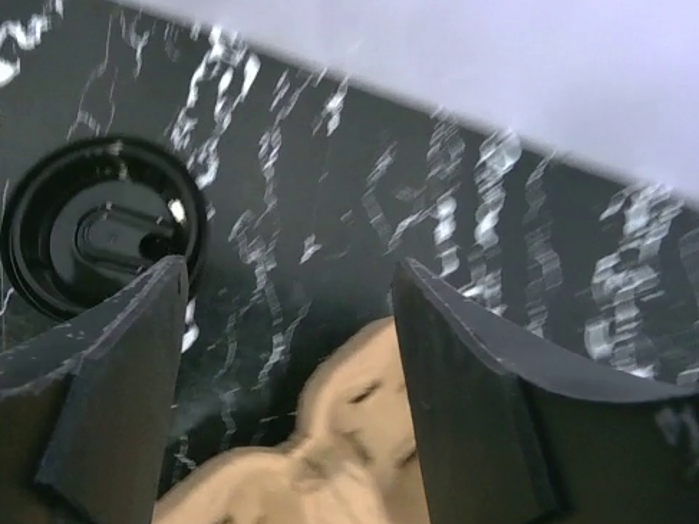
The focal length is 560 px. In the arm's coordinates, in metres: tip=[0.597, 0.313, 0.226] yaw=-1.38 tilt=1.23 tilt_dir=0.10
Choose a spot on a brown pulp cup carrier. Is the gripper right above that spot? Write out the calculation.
Brown pulp cup carrier: at (345, 475)
Where the gripper would land: (208, 344)
Error right in the image ≈ 0.061 m
Error up in the image ≈ -0.066 m
Image right, in the arm's axes = (cos(yaw), sin(yaw)) = (cos(-1.38), sin(-1.38)) = (0.190, -0.982)
Image up, in the arm's axes = (-sin(yaw), cos(yaw)) = (0.982, 0.190)
Move = error right × image right + error up × image up = 0.061 × (0.190, -0.982) + (-0.066) × (0.982, 0.190) = (-0.053, -0.072) m
New position = tip + move = (0.597, 0.313) + (-0.053, -0.072) = (0.544, 0.241) m
Distance to move = √((-0.053)² + (-0.072)²) = 0.089 m
Lined up (within 0.02 m)? 0.089 ≥ 0.02, so no
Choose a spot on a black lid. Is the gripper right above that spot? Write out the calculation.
Black lid: at (109, 206)
Where the gripper would land: (208, 344)
Error right in the image ≈ -0.058 m
Error up in the image ≈ 0.056 m
Image right, in the arm's axes = (cos(yaw), sin(yaw)) = (cos(-1.38), sin(-1.38)) = (0.190, -0.982)
Image up, in the arm's axes = (-sin(yaw), cos(yaw)) = (0.982, 0.190)
Move = error right × image right + error up × image up = -0.058 × (0.190, -0.982) + 0.056 × (0.982, 0.190) = (0.044, 0.068) m
New position = tip + move = (0.597, 0.313) + (0.044, 0.068) = (0.641, 0.381) m
Distance to move = √(0.044² + 0.068²) = 0.081 m
Lined up (within 0.02 m)? 0.081 ≥ 0.02, so no
